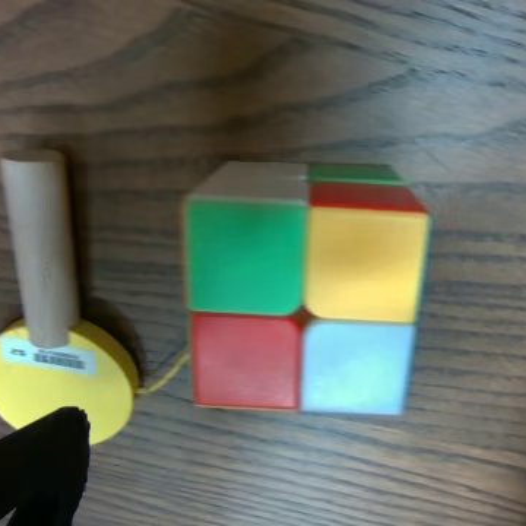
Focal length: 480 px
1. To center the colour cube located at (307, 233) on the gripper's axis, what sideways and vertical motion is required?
0.2 centimetres to the left and 3.6 centimetres up
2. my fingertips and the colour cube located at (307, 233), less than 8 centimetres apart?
Yes
